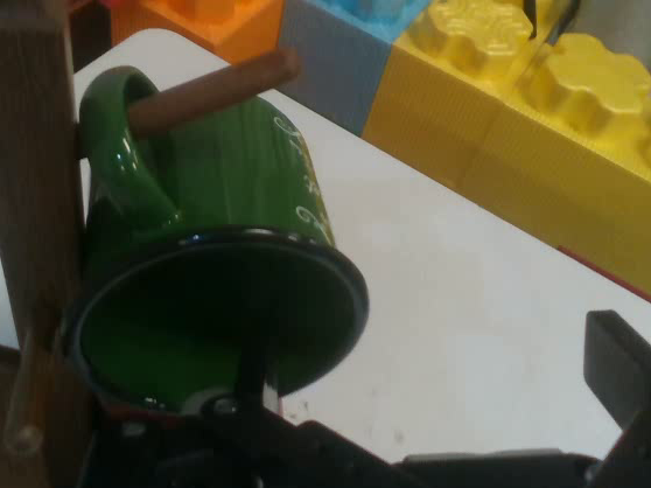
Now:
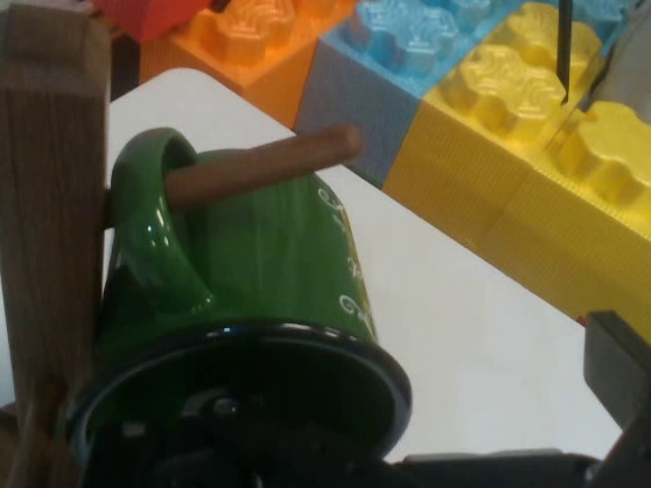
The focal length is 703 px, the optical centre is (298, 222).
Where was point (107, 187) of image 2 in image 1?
[77, 121]
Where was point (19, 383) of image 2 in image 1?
[17, 316]
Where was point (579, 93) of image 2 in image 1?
[546, 28]
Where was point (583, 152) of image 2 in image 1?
[552, 84]
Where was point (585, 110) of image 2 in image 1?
[552, 43]
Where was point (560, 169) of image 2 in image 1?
[531, 104]
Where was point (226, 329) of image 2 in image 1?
[196, 237]
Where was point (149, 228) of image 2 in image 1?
[119, 156]
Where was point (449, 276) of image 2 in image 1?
[425, 210]
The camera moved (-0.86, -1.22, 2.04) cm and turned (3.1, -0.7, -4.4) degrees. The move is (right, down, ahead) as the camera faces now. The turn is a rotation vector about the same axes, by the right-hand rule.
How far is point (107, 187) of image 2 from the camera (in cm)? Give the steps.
In image 1: (77, 121)
Lens distortion: small
Corrected for the turn = (77, 121) rotated by (-3.1, 0.7, 4.4) degrees = (95, 144)
Parallax in y = 144 - 187 = -43 px
Pixels from centre = 144 - 222 = -78 px
Depth = (focal length * move down - pixels from centre * move ahead) / parallax = (703 * (-1.22) - (-78) * 2.04) / (-43) = (-857.66 - (-159.12)) / (-43) = -698.54 / (-43) = 16.2 cm
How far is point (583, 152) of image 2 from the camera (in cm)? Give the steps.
In image 1: (552, 84)
Lens distortion: small
Corrected for the turn = (552, 84) rotated by (-3.1, 0.7, 4.4) degrees = (568, 143)
Parallax in x = 568 - 583 = -15 px
Pixels from centre = 568 - 298 = 270 px
Depth = (focal length * move right - pixels from centre * move ahead) / parallax = (703 * (-0.86) - 270 * 2.04) / (-15) = (-604.58 - 550.8) / (-15) = -1155.38 / (-15) = 77.0 cm
